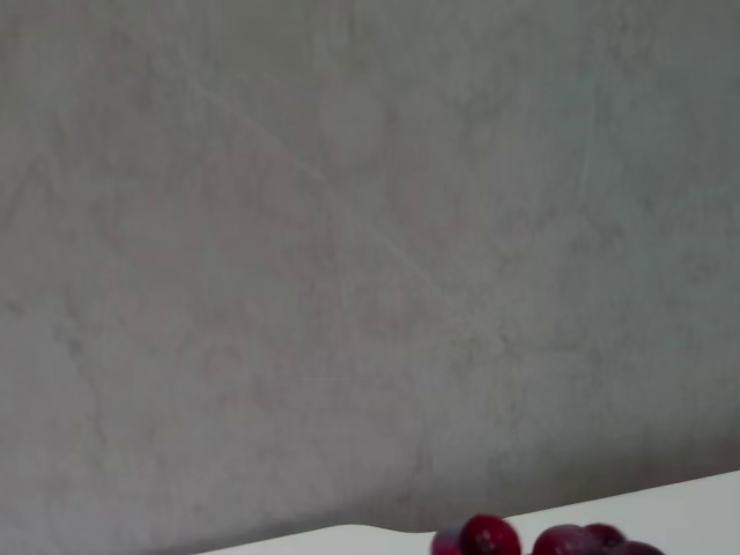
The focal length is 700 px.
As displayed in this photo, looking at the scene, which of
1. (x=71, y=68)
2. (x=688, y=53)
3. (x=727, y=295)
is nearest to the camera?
(x=71, y=68)

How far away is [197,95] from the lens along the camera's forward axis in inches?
14.94

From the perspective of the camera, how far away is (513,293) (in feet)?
1.459

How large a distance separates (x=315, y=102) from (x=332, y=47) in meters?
0.030

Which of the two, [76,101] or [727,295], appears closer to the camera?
[76,101]

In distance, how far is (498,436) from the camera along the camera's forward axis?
1.562 feet

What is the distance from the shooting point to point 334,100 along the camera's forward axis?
39.1 centimetres

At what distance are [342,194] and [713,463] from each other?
0.337m

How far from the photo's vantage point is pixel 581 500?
0.503m

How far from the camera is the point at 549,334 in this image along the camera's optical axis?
458mm

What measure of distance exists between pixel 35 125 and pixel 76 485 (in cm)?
21.6

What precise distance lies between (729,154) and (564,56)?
0.416ft

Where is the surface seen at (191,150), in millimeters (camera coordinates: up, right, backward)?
(71, -94, -387)

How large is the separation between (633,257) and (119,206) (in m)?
0.312

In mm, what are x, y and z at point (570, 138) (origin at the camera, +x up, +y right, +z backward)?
(84, 123, -419)

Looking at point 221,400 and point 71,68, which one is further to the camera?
point 221,400

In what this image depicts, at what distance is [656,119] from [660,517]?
0.246 m

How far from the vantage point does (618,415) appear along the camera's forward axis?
486 mm

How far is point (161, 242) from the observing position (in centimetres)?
39.9

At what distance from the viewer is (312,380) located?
441 mm

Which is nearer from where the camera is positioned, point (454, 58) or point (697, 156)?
point (454, 58)

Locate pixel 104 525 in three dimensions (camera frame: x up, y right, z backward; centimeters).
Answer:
(-15.4, -16.2, -44.8)

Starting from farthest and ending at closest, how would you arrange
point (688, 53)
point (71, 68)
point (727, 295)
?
point (727, 295) > point (688, 53) > point (71, 68)
